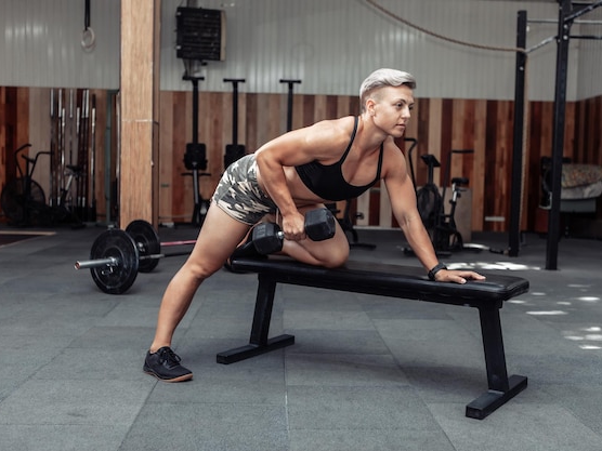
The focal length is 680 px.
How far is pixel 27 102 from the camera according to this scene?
9233 mm

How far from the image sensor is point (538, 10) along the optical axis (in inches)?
379

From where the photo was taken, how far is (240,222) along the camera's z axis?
2.39m

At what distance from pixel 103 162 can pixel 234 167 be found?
725cm

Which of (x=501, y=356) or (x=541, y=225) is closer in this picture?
(x=501, y=356)

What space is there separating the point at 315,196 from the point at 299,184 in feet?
0.25

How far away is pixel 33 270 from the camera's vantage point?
4.84 meters

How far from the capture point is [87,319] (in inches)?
130

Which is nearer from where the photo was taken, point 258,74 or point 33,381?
point 33,381

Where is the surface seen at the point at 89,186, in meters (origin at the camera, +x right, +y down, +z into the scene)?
(-2.86, -0.53, 9.22)

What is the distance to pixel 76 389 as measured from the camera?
7.27ft

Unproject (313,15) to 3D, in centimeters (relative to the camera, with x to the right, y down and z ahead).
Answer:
(17, -290, 938)

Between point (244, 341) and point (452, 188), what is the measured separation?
17.0 ft

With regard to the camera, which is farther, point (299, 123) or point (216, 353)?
point (299, 123)

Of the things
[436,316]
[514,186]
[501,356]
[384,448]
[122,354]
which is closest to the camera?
[384,448]

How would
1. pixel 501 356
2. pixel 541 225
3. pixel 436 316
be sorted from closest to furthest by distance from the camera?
pixel 501 356, pixel 436 316, pixel 541 225

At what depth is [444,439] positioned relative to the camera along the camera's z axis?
73.0 inches

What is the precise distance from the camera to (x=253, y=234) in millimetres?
2283

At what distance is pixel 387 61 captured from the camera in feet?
31.0

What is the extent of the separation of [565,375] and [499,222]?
7.35 meters

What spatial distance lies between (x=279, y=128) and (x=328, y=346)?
22.5 feet

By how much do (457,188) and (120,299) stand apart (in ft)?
13.2

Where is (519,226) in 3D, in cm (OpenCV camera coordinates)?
(198, 1, 615)
